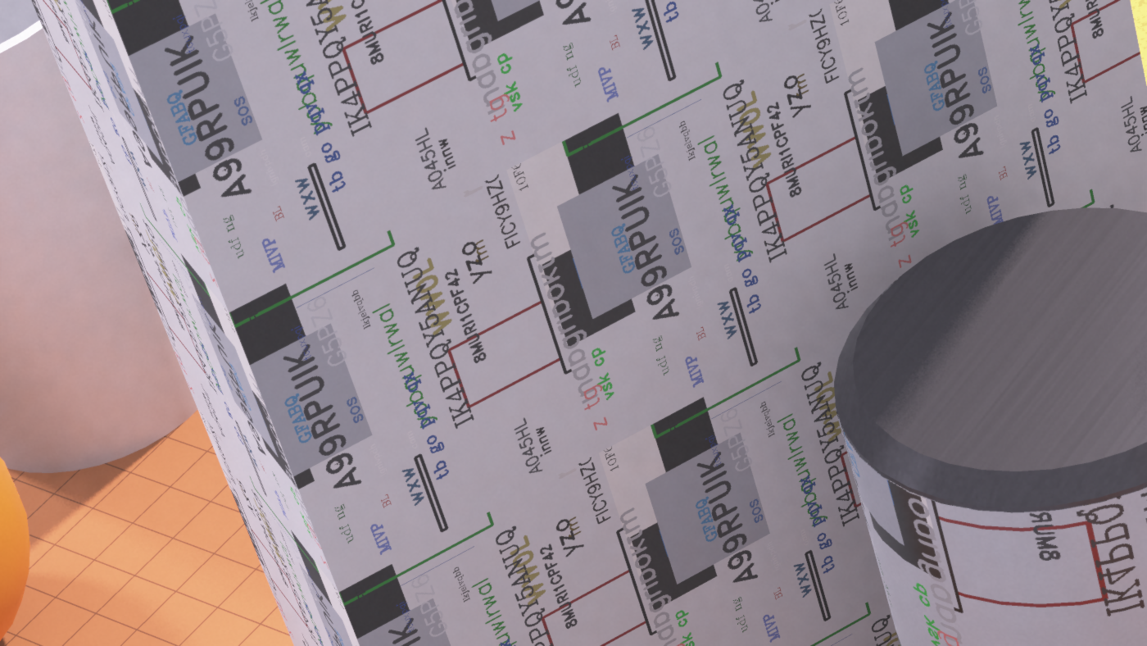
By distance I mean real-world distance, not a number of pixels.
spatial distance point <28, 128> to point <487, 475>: 17.6 cm
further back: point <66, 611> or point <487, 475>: point <66, 611>
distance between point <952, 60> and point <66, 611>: 25.4 cm
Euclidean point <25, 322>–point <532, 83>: 22.9 cm
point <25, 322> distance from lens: 80.7 cm
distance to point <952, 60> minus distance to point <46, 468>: -19.4 cm
